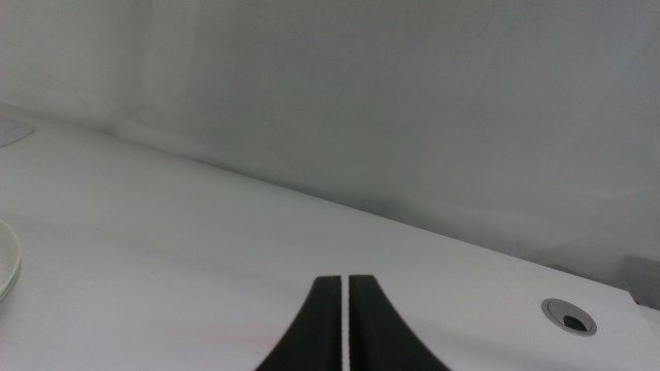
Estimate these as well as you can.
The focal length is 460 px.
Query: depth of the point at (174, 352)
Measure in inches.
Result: That's 13.0 in.
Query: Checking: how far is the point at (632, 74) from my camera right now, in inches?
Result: 20.2 in from the camera.
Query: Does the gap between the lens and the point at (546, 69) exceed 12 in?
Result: yes
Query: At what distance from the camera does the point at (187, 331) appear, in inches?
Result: Its depth is about 13.8 in.
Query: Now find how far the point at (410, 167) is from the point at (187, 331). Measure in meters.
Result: Best guess: 0.344 m.
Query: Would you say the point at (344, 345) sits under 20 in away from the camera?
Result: yes
